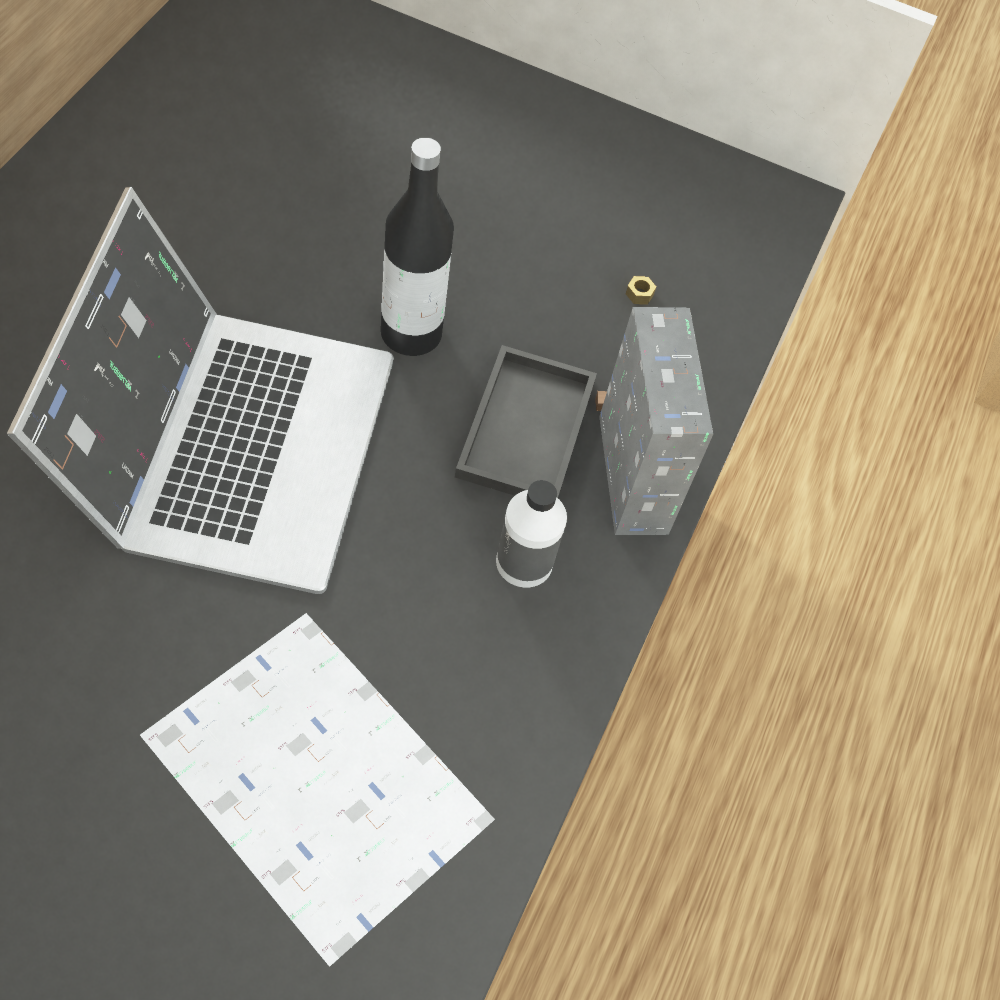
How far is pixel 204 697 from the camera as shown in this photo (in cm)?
130.6

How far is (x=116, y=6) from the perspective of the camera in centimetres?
173.2

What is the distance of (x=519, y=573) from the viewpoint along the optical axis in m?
1.387

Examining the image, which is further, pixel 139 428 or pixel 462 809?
pixel 139 428

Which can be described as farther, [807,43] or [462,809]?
[807,43]

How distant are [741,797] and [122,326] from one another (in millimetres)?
1399

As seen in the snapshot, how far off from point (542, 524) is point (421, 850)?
1.133ft

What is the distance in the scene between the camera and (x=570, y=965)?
2.069 metres

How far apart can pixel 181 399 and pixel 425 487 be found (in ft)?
0.983

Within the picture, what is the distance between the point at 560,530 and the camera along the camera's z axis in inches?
52.46

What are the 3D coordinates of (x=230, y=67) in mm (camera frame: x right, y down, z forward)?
(-376, -604, 1788)

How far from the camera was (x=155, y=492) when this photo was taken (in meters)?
1.410

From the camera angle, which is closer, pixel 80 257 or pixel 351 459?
pixel 351 459

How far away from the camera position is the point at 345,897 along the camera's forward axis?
121.8cm

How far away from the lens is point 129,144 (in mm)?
1692

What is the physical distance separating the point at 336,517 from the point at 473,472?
0.539ft

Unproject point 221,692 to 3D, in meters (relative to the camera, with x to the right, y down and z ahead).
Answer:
(-0.285, 0.197, 1.310)
